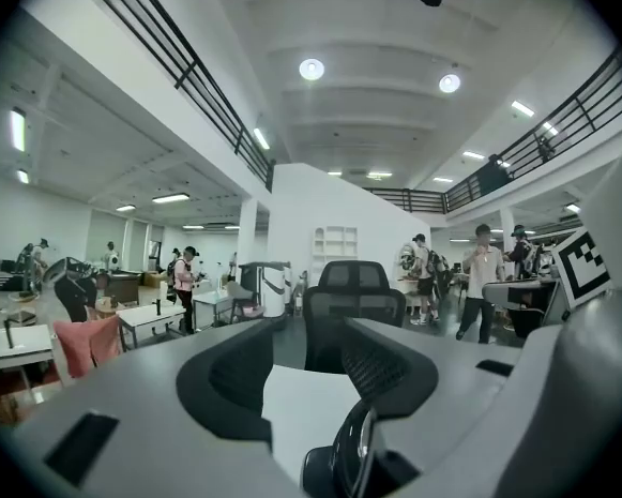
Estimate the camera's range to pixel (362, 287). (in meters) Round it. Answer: About 0.82 m from the camera.
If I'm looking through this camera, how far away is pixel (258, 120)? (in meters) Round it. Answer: I'd say 4.00 m.
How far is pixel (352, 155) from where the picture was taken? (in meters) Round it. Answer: 6.54 m or so.
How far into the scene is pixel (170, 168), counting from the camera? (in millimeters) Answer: I'd estimate 2393 mm.
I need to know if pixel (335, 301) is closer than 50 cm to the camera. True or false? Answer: False.
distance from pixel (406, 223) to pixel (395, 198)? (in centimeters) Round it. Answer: Close to 238 cm.
